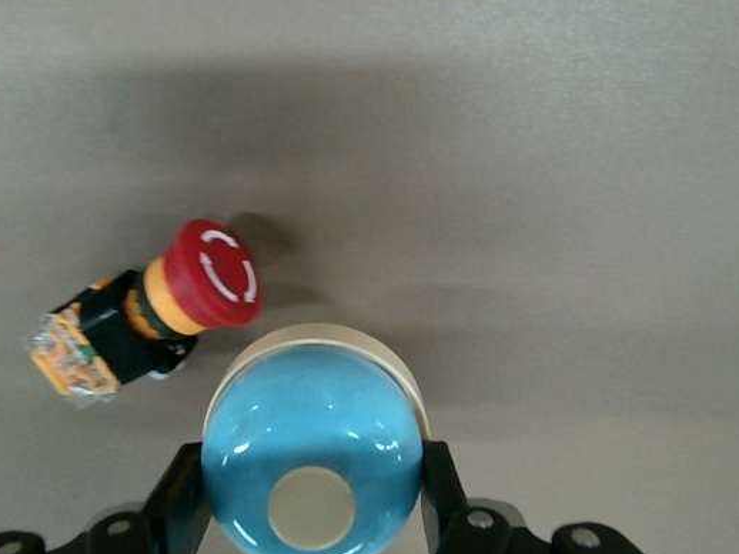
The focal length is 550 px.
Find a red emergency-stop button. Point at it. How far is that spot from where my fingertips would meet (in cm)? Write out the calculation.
Where the fingertips would meet: pixel (313, 466), depth ≈ 16.4 cm
Red emergency-stop button: pixel (211, 277), depth ≈ 17.3 cm
Forward = object depth − fingertip depth = 17.3 − 16.4 = 0.9 cm
Right of the fingertips ≈ -3.3 cm
Down from the fingertips ≈ -5.6 cm
Distance = √(forward² + right² + down²) = √(0.9² + (-3.3)² + (-5.6)²) = 6.6 cm
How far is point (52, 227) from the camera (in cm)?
20.3
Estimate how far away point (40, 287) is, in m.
0.212
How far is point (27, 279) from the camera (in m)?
0.211
